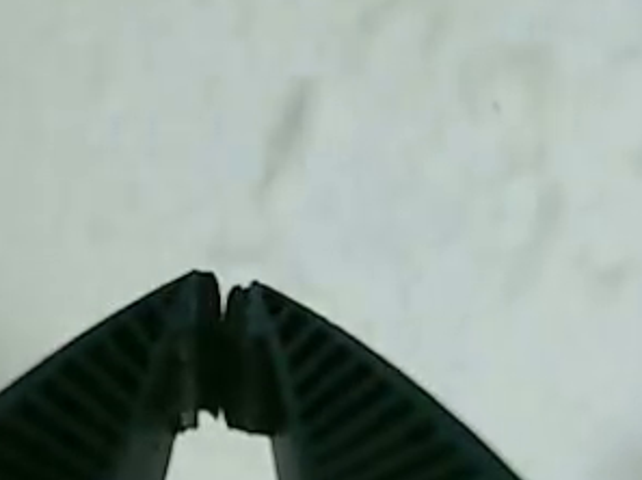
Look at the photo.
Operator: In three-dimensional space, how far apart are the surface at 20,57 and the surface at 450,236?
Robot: 0.106 m.
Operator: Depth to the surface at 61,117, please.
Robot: 0.213 m.
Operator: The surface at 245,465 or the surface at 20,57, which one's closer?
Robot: The surface at 20,57.
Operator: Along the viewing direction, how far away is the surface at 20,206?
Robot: 0.219 m.
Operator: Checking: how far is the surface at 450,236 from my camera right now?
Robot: 0.230 m.
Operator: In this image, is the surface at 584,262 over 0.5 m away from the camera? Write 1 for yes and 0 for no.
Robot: 0
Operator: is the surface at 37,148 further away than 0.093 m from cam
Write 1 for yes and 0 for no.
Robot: 1
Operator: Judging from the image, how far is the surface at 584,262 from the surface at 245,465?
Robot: 0.097 m.
